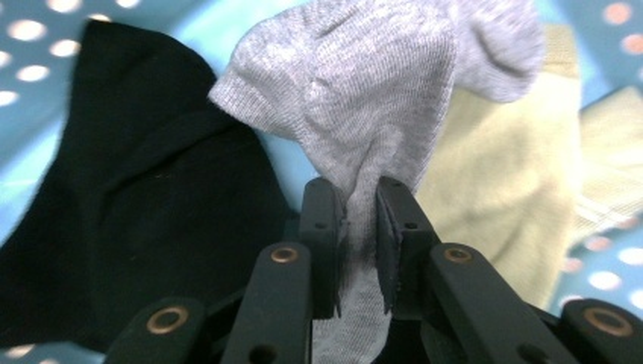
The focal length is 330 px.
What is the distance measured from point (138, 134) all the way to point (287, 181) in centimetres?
6.3

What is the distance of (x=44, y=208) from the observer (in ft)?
0.426

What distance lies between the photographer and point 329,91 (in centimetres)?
9.0

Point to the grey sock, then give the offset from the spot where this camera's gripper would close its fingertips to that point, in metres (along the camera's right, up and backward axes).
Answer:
(364, 84), offset (0.002, 0.034, 0.024)

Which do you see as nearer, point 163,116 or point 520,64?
point 520,64

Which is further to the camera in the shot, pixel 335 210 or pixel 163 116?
pixel 163 116

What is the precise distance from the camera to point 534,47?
0.091 meters

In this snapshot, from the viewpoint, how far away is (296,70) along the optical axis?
91 mm

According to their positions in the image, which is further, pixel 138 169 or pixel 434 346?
pixel 138 169

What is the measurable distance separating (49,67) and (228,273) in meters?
0.105

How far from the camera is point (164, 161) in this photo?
0.126 meters

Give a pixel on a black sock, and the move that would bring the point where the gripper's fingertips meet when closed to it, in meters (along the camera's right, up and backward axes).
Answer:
(129, 220), offset (-0.087, -0.008, -0.018)

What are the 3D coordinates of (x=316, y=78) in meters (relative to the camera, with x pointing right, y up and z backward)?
(-0.002, 0.028, -0.090)

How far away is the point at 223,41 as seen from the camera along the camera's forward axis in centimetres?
14.3

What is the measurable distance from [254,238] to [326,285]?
7.1 centimetres

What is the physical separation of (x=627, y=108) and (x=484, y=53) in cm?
9.8

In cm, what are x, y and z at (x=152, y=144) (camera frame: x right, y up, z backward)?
(-6.5, 1.4, -12.6)

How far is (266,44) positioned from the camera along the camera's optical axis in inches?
3.61

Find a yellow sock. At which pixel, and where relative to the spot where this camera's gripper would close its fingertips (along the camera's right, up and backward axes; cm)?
(492, 197), offset (6.4, 0.1, -2.7)

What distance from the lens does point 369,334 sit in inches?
4.58
